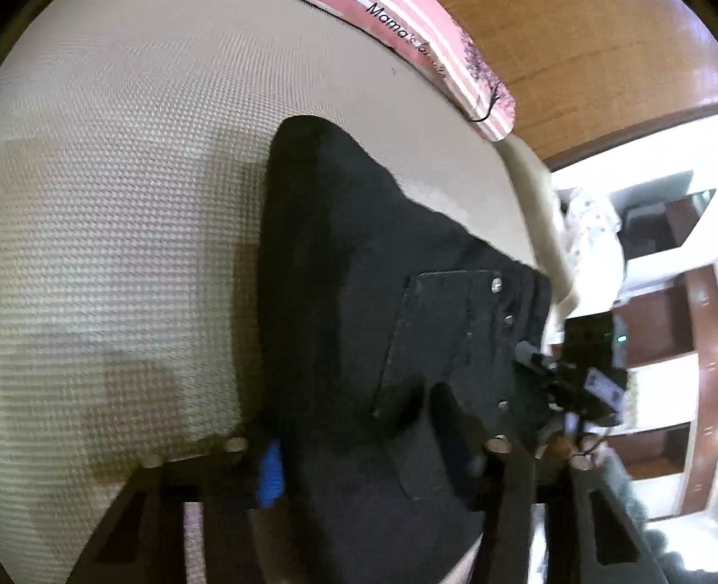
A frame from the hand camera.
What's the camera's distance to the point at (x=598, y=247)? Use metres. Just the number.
0.885
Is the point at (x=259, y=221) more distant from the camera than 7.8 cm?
yes
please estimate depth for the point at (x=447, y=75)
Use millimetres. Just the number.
339
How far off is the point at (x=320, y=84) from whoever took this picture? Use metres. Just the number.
0.193
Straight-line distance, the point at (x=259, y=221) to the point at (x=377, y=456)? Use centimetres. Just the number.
11.9
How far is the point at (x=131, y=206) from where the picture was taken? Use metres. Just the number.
0.091
